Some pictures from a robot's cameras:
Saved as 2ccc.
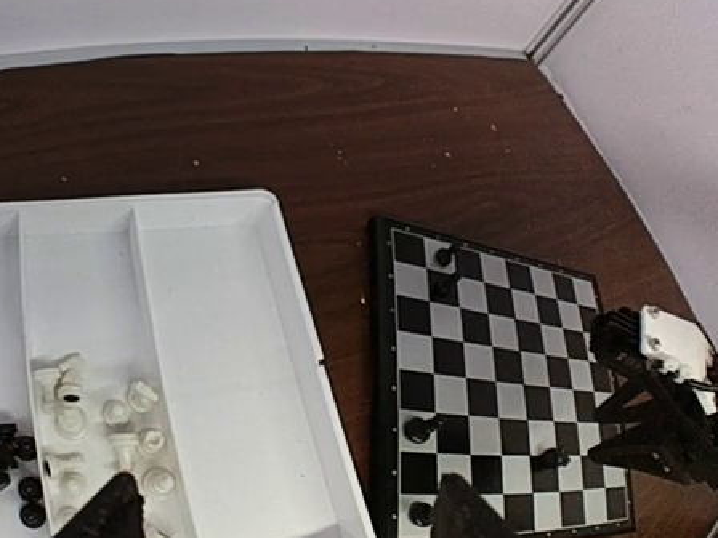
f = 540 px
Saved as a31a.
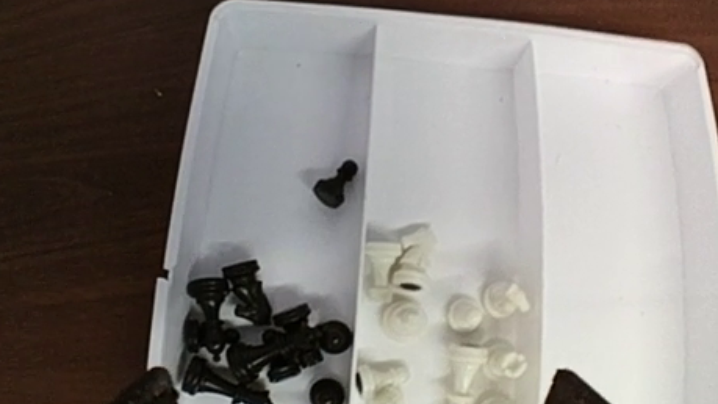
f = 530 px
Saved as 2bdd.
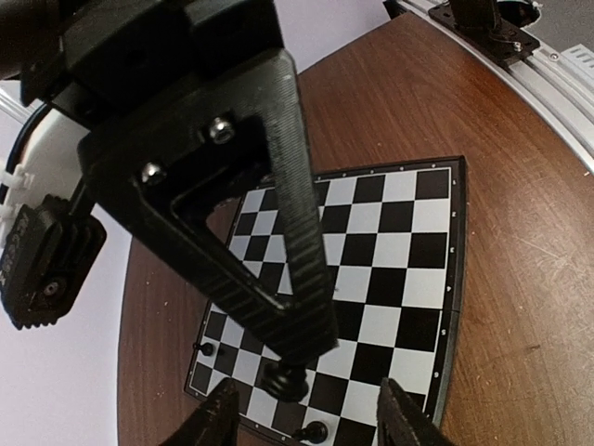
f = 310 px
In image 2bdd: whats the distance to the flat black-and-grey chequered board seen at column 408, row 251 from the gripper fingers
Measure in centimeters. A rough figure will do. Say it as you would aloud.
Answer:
eighteen centimetres
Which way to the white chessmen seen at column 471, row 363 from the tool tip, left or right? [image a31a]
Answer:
right
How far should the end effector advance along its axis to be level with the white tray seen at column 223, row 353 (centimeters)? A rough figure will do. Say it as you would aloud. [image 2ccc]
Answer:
twenty-three centimetres
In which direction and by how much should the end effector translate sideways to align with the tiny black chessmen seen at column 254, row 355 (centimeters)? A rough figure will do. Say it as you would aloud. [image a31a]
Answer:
left: five centimetres
